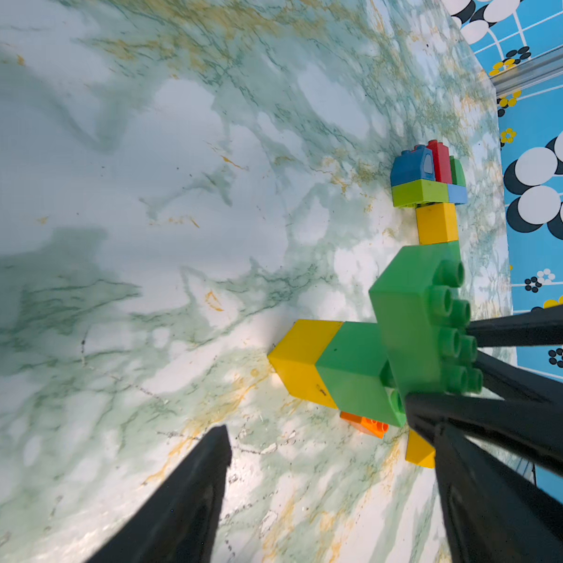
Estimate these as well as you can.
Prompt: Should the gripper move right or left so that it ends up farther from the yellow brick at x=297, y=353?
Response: Right

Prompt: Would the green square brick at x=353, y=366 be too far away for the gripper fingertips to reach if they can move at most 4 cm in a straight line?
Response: Yes

